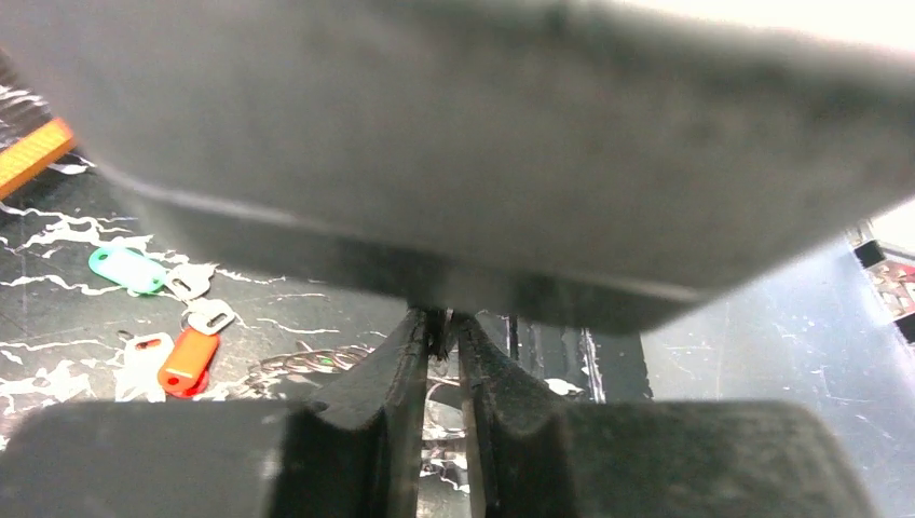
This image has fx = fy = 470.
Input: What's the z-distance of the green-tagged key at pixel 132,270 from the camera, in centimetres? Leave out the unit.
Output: 29.6
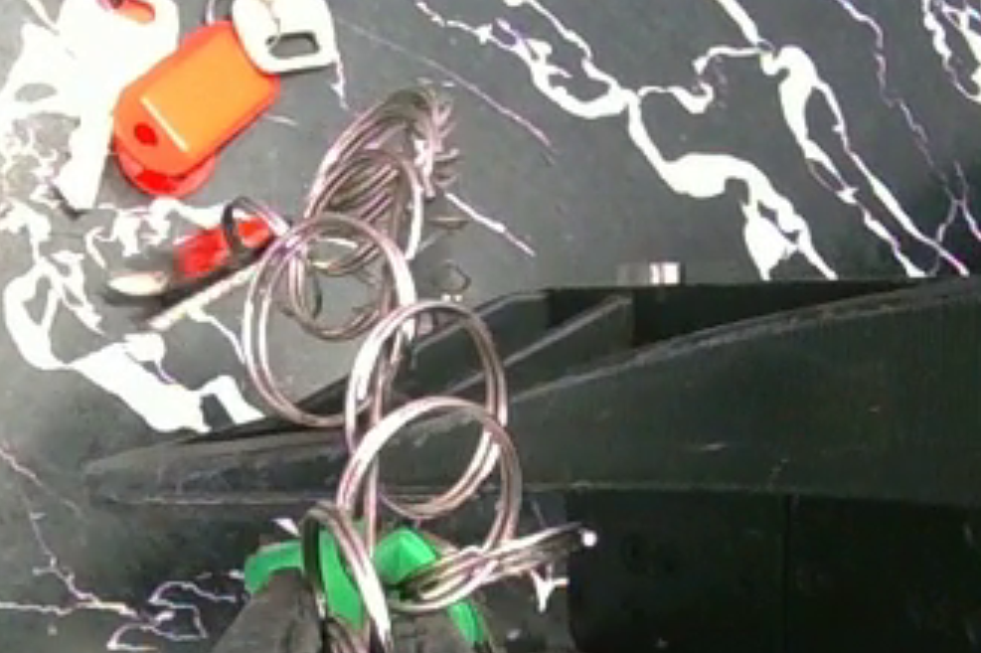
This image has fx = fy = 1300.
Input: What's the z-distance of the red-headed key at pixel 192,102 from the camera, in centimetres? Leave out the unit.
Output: 28.2
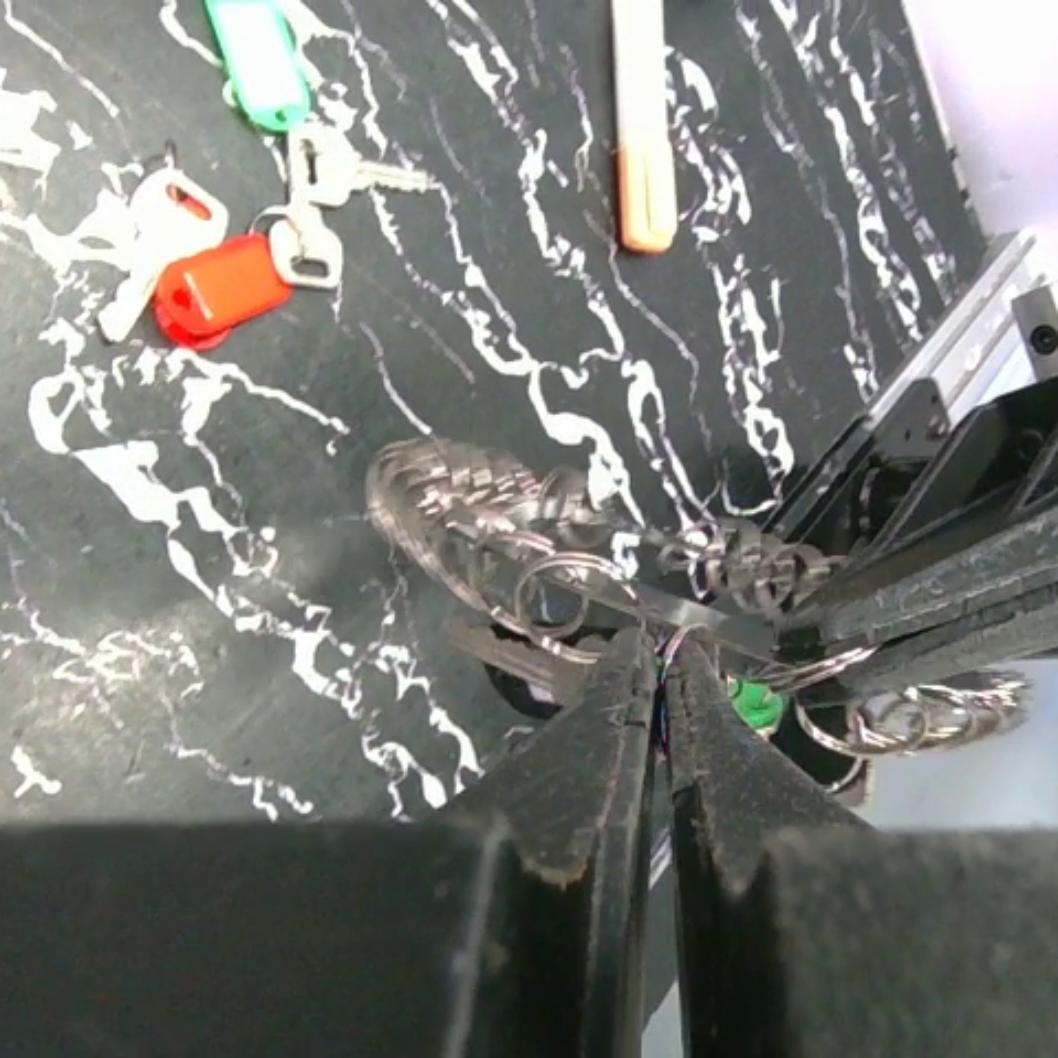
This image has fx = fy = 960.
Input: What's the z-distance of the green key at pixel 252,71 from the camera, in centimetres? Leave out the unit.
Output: 29.1
